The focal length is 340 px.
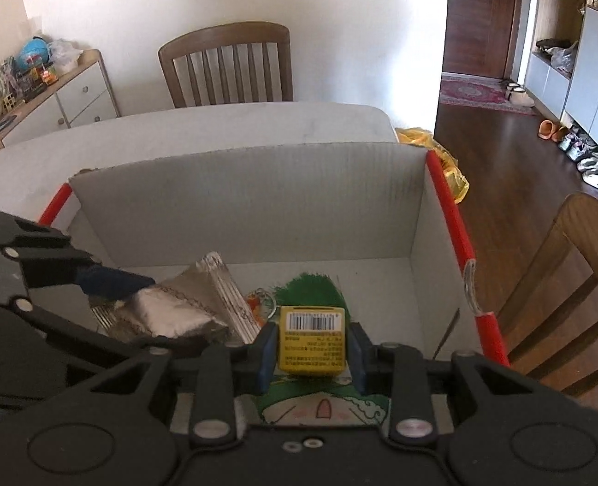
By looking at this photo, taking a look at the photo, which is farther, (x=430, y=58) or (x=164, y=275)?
(x=430, y=58)

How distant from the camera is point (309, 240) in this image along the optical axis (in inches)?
11.11

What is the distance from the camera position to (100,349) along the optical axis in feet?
0.350

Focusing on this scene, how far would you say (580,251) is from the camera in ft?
1.022

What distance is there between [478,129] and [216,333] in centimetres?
213.3

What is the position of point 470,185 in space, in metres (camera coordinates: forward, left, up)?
(1.489, -0.814, 0.283)

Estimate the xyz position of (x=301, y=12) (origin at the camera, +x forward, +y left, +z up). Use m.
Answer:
(0.941, 0.000, 0.753)

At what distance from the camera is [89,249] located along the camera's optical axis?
0.257 meters

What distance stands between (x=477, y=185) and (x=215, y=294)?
1.591 meters

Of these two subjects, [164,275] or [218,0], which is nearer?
[164,275]

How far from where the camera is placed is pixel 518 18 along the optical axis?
1.834 metres

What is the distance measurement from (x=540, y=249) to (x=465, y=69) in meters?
2.581

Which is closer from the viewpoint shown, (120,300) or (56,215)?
(120,300)

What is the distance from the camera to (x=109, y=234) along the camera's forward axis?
0.274 meters

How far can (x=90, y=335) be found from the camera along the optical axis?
0.110 meters

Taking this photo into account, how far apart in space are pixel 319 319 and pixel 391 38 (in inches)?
45.15

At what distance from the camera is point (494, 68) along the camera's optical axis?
2237mm

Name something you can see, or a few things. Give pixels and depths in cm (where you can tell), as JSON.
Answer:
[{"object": "yellow bag", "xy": [446, 160]}, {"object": "green-and-white cartoon plush", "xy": [326, 411], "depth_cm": 16.4}, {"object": "small yellow carton", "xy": [312, 339], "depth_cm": 13.3}]
